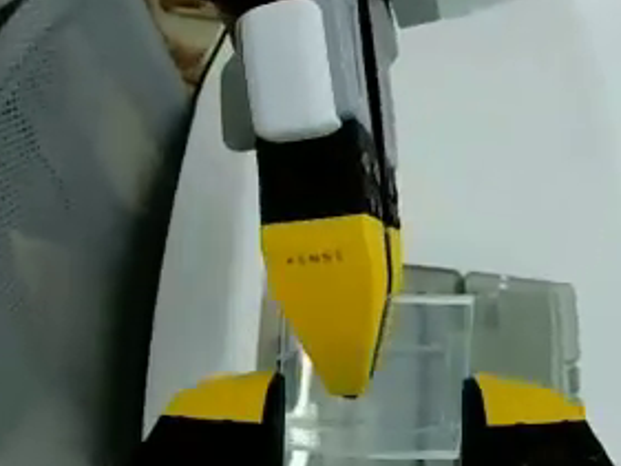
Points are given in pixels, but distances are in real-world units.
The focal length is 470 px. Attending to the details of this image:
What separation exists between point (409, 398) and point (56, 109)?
29.0 centimetres

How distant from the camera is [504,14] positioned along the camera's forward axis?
0.488 metres

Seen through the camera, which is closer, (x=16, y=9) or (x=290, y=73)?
(x=290, y=73)

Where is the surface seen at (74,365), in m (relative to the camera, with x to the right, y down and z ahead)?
(-0.143, 0.083, 0.249)

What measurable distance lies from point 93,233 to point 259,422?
0.222m

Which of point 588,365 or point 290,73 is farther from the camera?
point 588,365

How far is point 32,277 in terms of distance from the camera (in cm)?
21.8

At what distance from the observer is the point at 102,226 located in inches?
10.93

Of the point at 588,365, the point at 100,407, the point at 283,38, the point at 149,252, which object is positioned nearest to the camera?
the point at 283,38

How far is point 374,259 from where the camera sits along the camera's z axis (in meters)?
0.108

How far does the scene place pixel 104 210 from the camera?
27.8cm

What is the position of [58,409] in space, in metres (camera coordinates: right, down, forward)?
(-0.147, 0.105, 0.229)

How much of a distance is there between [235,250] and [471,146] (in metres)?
0.232

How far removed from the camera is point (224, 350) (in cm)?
29.9

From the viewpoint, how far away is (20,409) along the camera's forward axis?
200mm

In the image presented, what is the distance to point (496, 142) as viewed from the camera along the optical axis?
0.412 meters

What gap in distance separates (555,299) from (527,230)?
7.5 cm
